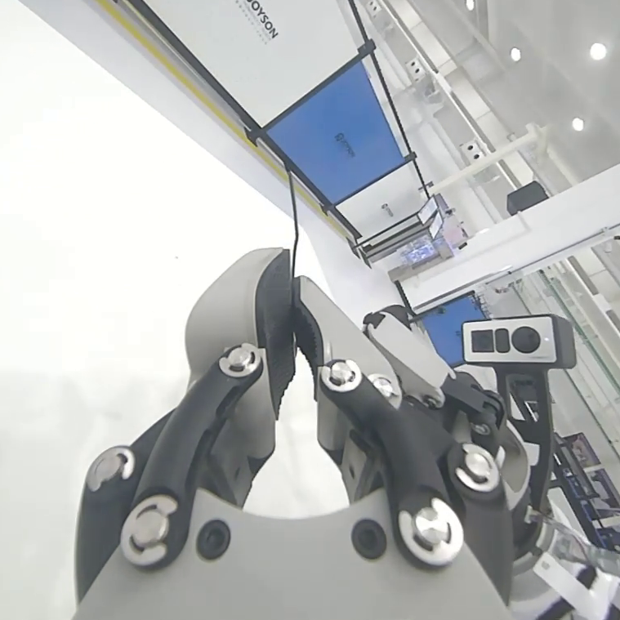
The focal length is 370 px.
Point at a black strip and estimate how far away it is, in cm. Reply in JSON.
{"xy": [367, 47], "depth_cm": 232.1}
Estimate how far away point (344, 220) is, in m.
3.739
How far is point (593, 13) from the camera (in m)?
3.191
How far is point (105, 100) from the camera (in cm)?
37.1
